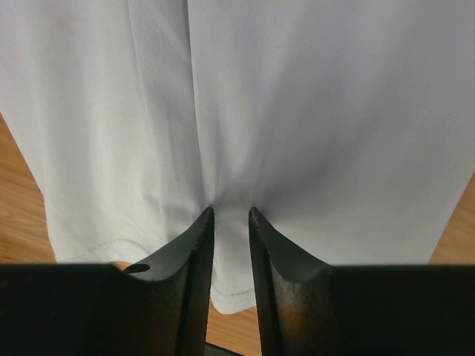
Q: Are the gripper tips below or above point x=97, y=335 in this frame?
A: Above
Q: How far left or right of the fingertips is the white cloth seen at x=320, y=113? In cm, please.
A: Right 3.5 centimeters
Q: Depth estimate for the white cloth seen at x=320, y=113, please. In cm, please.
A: 11.3 centimeters
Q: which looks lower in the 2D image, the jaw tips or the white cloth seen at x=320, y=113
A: The jaw tips
